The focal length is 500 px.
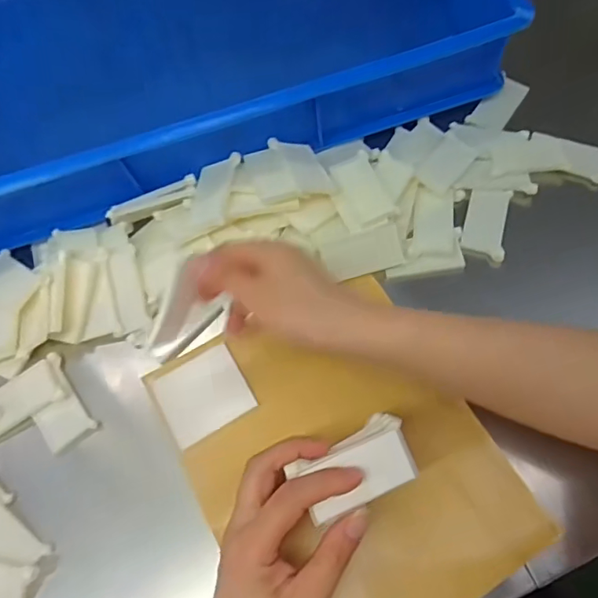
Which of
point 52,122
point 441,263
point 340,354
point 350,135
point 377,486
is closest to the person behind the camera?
point 377,486

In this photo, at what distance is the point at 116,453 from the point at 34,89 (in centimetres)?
40.1

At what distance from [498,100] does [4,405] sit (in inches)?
21.16

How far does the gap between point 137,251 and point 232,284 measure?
143mm

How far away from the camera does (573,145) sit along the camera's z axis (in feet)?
1.559

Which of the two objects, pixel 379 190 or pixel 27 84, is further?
pixel 27 84

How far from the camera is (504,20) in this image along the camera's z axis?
0.435 metres

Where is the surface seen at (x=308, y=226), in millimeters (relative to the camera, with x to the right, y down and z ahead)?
(10, -64, 442)

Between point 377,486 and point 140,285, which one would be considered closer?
point 377,486

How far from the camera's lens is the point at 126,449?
521 millimetres

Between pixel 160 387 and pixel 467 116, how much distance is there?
39.5 cm

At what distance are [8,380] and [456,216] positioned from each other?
1.339 feet

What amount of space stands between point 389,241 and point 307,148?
0.125 meters

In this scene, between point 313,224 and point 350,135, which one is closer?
point 313,224

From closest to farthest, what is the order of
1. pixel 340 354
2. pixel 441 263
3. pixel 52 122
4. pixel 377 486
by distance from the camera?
1. pixel 377 486
2. pixel 340 354
3. pixel 441 263
4. pixel 52 122

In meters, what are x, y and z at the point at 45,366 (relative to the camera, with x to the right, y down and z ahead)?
(-0.205, 0.055, 0.432)

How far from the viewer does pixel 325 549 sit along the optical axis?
297 millimetres

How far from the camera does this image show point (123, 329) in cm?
44.0

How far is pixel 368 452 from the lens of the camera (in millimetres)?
314

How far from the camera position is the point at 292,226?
44.5 centimetres

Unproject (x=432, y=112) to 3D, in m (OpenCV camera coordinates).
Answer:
(0.138, -0.190, 0.502)

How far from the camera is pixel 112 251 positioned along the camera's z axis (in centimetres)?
45.3

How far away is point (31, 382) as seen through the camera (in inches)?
16.90
